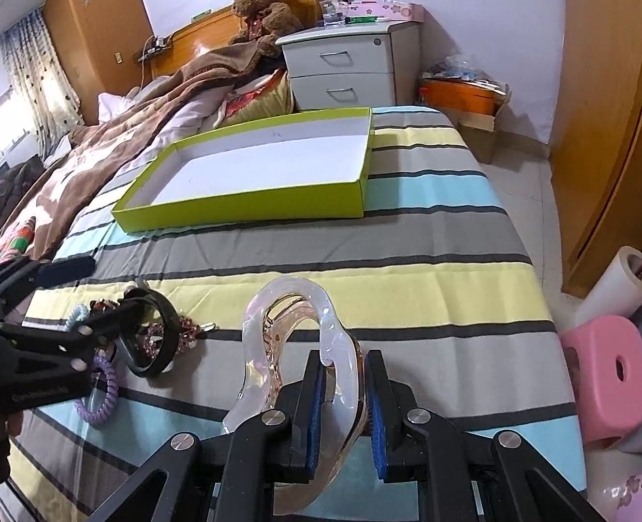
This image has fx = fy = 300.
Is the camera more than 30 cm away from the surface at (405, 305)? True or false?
False

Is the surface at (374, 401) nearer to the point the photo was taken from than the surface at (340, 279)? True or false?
True

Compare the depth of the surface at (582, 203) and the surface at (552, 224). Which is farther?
The surface at (552, 224)

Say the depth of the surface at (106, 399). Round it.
Around 15 cm

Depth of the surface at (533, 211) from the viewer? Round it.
Around 84 cm

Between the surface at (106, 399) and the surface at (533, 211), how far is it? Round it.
Around 116 cm

